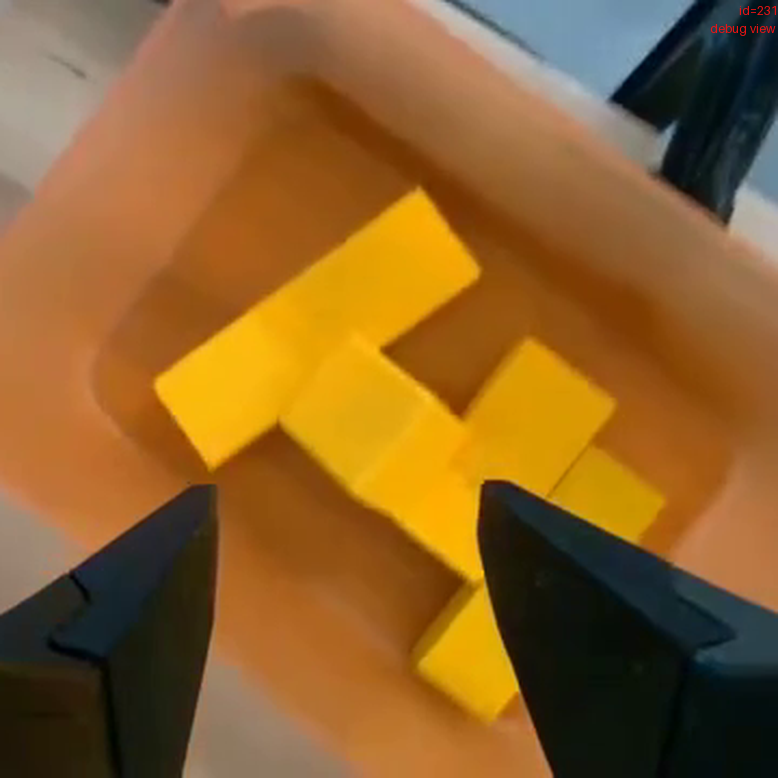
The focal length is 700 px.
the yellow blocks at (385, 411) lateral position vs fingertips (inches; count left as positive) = -0.6
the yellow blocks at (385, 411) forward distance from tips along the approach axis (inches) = 2.8
